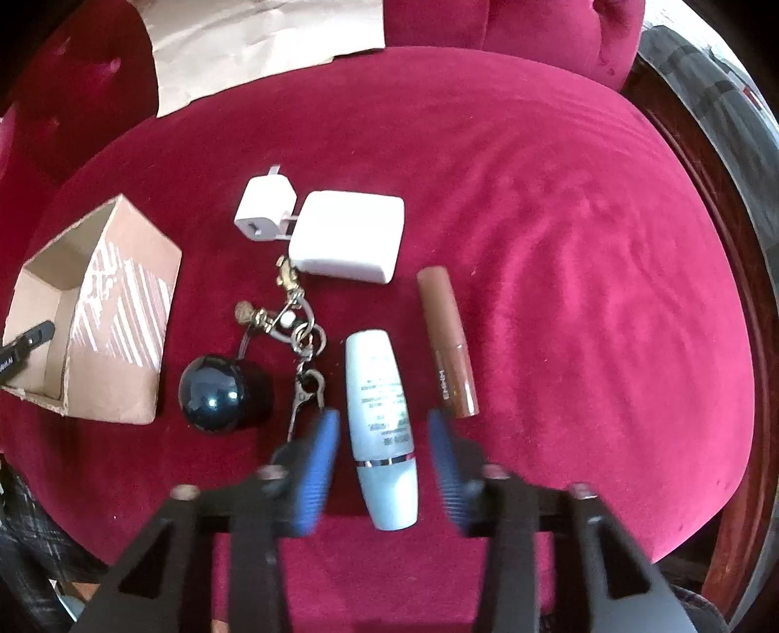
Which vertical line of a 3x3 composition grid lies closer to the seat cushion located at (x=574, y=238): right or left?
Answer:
Right.
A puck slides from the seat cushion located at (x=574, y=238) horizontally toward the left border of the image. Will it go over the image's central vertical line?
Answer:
Yes.
